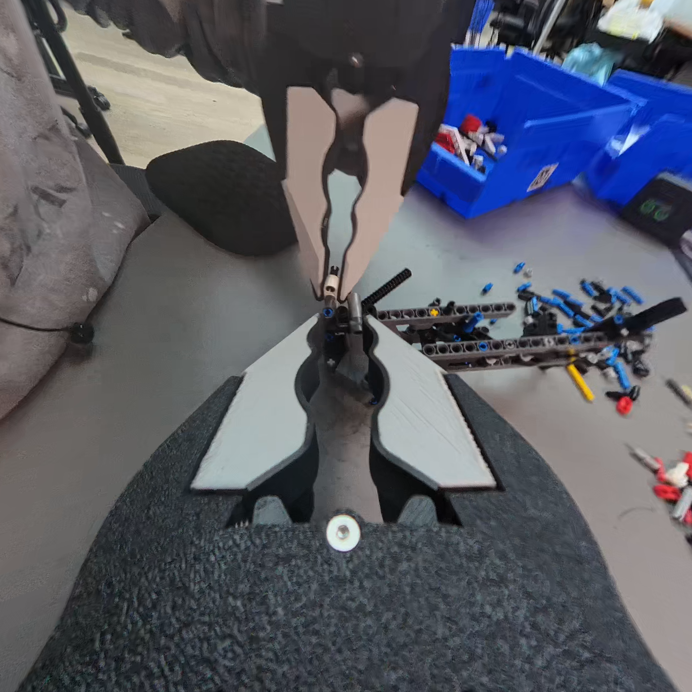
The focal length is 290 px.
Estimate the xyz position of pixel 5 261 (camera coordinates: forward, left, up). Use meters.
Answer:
(0.159, 0.186, 0.046)

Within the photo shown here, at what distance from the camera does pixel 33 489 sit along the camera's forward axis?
147 mm

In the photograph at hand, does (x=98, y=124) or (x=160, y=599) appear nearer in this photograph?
(x=160, y=599)

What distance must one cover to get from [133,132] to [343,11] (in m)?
2.22

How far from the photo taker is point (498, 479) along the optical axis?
0.07m

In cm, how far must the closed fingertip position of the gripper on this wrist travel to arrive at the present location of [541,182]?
41.0

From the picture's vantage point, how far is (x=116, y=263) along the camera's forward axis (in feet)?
0.75

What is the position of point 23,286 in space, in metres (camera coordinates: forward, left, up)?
(0.166, 0.185, 0.034)

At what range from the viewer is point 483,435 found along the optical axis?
7.5 centimetres

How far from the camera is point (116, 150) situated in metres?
0.61

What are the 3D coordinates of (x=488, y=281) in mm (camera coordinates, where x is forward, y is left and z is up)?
(295, -144, 65)

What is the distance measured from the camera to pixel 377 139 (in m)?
0.14

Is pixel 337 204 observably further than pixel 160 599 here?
Yes

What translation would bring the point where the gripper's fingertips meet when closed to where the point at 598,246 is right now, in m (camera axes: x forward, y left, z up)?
(0.211, -0.316, 0.110)

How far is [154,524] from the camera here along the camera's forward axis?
0.185 feet

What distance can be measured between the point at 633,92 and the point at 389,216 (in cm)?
65.0

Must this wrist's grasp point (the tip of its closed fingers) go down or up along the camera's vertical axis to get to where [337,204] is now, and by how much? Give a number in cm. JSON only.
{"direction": "up", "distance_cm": 14.8}

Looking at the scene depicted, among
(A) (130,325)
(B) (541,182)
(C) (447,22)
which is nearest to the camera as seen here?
(C) (447,22)

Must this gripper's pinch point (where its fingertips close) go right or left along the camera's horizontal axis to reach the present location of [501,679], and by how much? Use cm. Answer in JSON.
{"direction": "right", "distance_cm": 2.0}

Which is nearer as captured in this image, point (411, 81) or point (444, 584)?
point (444, 584)

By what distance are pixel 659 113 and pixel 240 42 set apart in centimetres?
68.1

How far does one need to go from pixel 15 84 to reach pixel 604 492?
16.79 inches

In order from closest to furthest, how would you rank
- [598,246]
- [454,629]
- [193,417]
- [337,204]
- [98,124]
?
[454,629] < [193,417] < [337,204] < [598,246] < [98,124]

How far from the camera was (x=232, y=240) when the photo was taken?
25.7cm

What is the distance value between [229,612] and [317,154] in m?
0.17

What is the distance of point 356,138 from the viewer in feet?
0.58

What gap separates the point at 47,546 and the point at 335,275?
0.19 m
